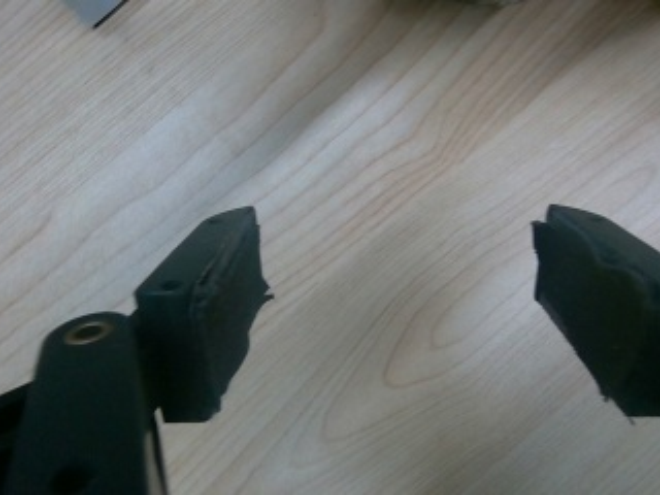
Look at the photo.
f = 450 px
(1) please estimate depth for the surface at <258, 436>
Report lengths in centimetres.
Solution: 16.6 centimetres
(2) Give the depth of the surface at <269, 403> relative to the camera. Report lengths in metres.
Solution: 0.166 metres
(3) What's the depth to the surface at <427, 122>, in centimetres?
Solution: 16.5 centimetres
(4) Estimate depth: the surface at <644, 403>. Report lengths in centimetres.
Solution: 7.1 centimetres
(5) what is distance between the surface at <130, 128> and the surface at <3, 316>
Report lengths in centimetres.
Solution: 8.5 centimetres
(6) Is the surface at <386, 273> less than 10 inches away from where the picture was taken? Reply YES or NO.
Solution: YES
